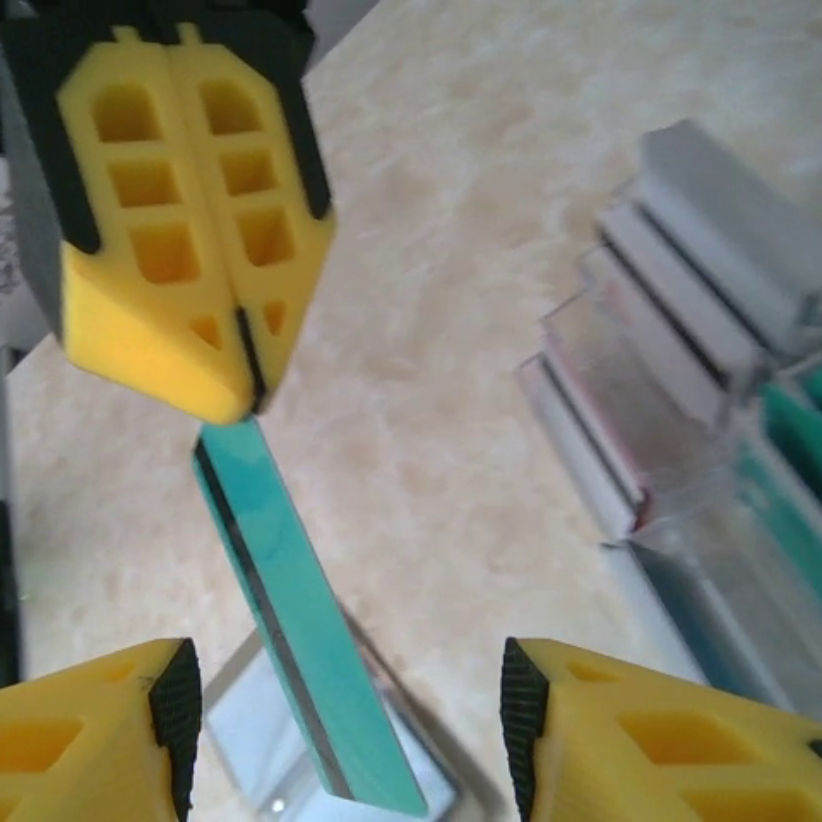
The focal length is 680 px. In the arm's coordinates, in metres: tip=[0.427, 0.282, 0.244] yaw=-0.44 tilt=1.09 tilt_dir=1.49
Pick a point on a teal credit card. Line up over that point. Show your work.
Teal credit card: pixel (357, 754)
Going straight down, the gripper lands at: (673, 757)
Gap right in the image ≈ -0.024 m
Gap up in the image ≈ -0.007 m
Image right, in the arm's axes = (cos(yaw), sin(yaw)) = (cos(-0.44), sin(-0.44)) = (0.905, -0.426)
Image up, in the arm's axes = (-sin(yaw), cos(yaw)) = (0.426, 0.905)
Move = gap right × image right + gap up × image up = -0.024 × (0.905, -0.426) + (-0.007) × (0.426, 0.905) = (-0.025, 0.004) m
Goal = tip + move = (0.427, 0.282) + (-0.025, 0.004) = (0.402, 0.286) m
Length of the move = √((-0.025)² + 0.004²) = 0.025 m
Lined up before the move (within 0.02 m)? 0.025 ≥ 0.02, so no
